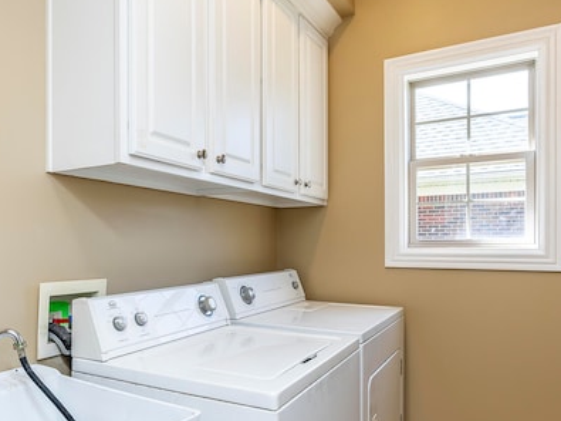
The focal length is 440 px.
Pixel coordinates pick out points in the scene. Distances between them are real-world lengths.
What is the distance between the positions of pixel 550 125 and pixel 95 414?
2142mm

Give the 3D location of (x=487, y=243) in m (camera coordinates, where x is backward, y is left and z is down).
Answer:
(-2.26, -1.00, 0.17)

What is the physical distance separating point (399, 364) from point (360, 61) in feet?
5.21

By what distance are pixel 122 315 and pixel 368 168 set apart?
1.58 m

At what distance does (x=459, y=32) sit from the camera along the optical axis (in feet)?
7.59

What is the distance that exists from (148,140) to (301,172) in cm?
105

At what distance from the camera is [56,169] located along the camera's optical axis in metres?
1.32

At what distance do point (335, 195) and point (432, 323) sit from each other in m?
0.83

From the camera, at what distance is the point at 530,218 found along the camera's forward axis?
2.20 meters

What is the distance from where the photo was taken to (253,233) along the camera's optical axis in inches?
96.4

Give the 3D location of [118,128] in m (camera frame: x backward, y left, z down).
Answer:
(-1.21, 0.45, -0.23)

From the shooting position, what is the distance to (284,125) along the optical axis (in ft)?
6.79

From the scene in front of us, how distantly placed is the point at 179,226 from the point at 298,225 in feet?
3.05

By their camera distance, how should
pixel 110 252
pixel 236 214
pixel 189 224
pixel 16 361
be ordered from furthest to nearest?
pixel 236 214 → pixel 189 224 → pixel 110 252 → pixel 16 361

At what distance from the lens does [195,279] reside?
6.39 ft

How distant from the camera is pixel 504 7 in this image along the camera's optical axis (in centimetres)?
224

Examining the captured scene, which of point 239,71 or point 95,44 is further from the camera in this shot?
point 239,71

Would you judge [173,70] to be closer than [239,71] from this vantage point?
Yes

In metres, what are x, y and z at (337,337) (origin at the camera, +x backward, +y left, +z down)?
(-1.54, -0.19, 0.44)

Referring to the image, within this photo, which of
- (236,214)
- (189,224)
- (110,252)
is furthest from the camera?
(236,214)

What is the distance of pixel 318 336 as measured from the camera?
62.3 inches

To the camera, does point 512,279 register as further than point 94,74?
Yes

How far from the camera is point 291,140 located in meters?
2.13
